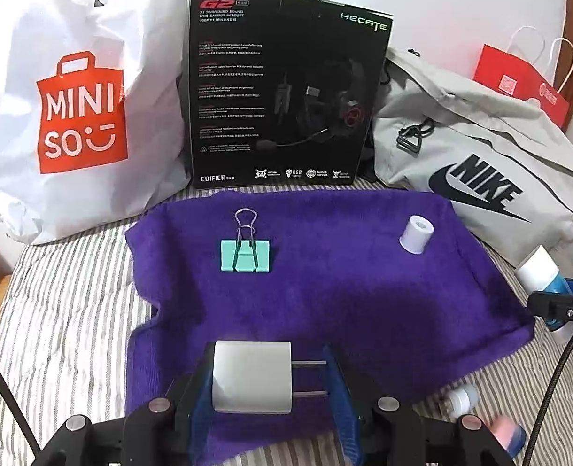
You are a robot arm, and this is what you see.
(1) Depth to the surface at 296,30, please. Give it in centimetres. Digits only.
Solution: 23.6
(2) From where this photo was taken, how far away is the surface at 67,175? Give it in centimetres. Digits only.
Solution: 19.9
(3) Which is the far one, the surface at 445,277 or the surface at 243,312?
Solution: surface at 445,277
